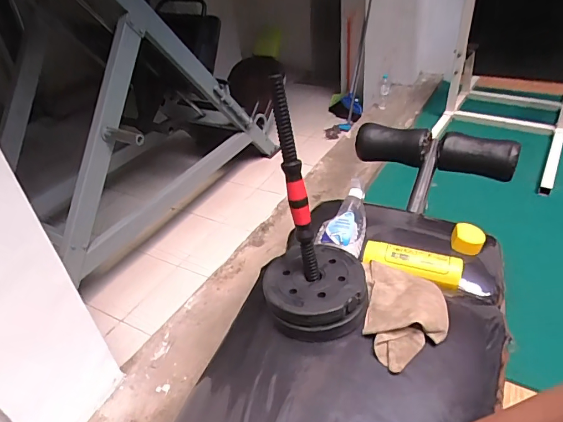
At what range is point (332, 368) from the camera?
635 mm

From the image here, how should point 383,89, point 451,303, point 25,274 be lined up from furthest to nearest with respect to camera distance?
point 383,89, point 25,274, point 451,303

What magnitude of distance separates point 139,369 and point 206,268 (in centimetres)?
83.8

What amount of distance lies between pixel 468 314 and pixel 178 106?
2313 mm

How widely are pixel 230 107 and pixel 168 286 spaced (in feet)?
3.358

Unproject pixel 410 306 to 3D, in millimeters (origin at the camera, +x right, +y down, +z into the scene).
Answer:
(202, 150, 660)

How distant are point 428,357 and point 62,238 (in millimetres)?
1553

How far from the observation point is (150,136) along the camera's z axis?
231.4 cm

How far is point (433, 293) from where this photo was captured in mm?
679

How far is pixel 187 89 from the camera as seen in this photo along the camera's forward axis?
2320mm

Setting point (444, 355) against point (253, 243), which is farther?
point (253, 243)

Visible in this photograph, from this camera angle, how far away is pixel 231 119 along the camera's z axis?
2453 millimetres

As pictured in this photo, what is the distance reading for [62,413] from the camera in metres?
1.158

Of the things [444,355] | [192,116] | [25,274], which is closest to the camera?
[444,355]

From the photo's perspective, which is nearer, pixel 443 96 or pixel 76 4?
pixel 76 4

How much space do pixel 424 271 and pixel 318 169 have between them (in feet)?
4.531

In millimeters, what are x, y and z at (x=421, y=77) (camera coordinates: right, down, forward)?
(832, -793, 2500)

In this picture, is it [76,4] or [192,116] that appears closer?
[76,4]

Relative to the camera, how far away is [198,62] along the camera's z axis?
203.3 centimetres

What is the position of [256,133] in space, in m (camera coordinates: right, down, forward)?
(-0.151, -0.474, 2.579)

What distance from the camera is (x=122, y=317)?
1.879 m

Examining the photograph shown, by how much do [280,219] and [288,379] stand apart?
127.4 centimetres

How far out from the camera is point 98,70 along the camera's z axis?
7.682 feet
